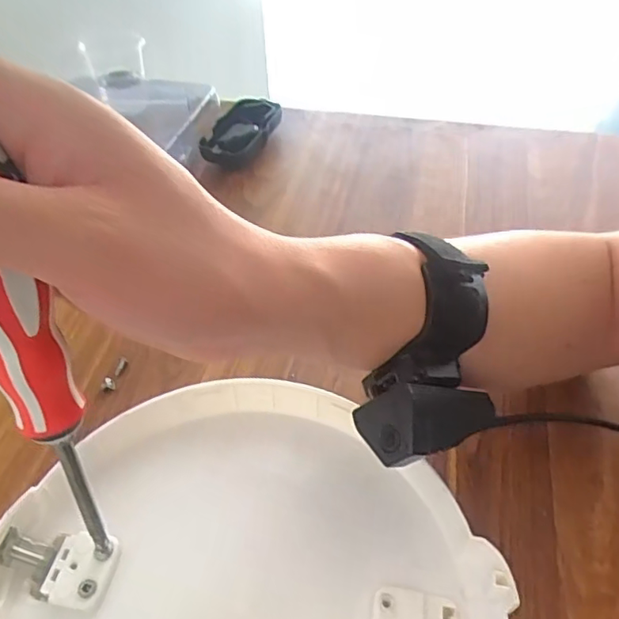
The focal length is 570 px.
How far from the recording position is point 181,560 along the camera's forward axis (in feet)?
0.861

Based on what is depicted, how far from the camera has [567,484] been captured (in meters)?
0.319

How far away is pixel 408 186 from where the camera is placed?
534 millimetres

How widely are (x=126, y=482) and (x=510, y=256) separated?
230 mm

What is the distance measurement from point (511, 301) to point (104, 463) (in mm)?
231

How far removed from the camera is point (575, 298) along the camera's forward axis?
0.299m

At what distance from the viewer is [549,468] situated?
1.062 ft

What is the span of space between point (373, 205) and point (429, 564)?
0.324 meters

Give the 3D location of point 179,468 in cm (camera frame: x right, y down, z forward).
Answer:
(-6.8, 8.3, 29.6)

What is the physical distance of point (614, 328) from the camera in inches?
11.95

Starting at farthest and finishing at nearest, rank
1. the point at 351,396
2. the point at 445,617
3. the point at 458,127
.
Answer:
1. the point at 458,127
2. the point at 351,396
3. the point at 445,617

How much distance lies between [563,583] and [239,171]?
425 millimetres

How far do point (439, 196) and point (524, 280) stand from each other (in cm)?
24.0

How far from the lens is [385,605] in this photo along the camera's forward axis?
245mm

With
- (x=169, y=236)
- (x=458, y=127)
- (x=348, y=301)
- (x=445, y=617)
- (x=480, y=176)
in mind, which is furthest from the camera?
(x=458, y=127)

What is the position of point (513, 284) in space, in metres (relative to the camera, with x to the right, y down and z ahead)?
(0.107, -0.013, 0.296)

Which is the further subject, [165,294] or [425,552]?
[425,552]

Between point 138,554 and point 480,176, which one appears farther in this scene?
point 480,176

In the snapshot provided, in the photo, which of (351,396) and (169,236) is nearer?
(169,236)

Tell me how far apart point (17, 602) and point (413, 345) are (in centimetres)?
20.8

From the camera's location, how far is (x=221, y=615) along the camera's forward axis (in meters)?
0.249

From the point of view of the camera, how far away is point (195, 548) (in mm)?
267

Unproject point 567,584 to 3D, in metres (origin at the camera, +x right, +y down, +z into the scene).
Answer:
(0.129, 0.137, 0.283)
